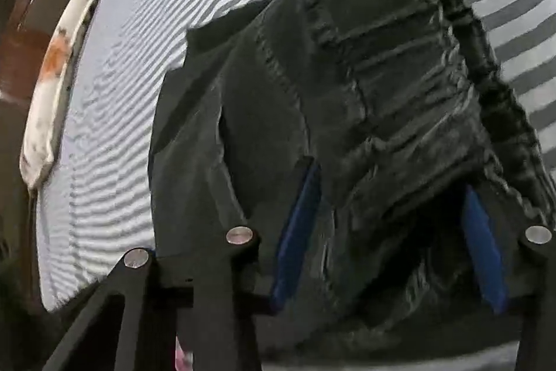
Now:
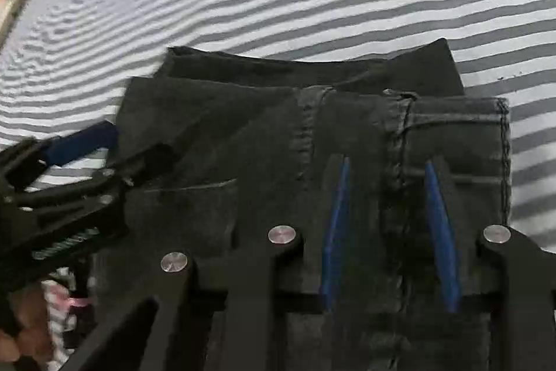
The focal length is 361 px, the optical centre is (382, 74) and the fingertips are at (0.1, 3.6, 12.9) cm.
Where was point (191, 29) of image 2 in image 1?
[210, 8]
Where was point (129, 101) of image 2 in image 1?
[165, 93]
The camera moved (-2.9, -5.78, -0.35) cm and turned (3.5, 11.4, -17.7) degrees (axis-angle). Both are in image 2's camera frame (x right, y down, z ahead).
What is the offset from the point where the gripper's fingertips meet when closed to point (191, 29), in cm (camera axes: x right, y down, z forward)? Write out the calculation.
In image 1: (210, 8)
Lens distortion: too large to triangulate
Estimated depth ≈ 27.7 cm
Right of the camera ≈ -16.4 cm
Down from the camera ≈ -3.9 cm
From the fingertips = (right, down, depth) - fingertips = (-16.4, -3.9, 27.7) - (0.1, 3.6, 12.9) = (-16.5, -7.5, 14.8) cm
If I closed now, would that point be between the fingertips? no
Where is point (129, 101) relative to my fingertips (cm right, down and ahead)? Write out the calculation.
In image 1: (165, 93)
Lens distortion: too large to triangulate
Estimated depth ≈ 21.2 cm
Right of the camera ≈ -18.2 cm
Down from the camera ≈ 2.0 cm
From the fingertips = (right, down, depth) - fingertips = (-18.2, 2.0, 21.2) - (0.1, 3.6, 12.9) = (-18.3, -1.6, 8.3) cm
If I closed now, would that point be between the fingertips? no
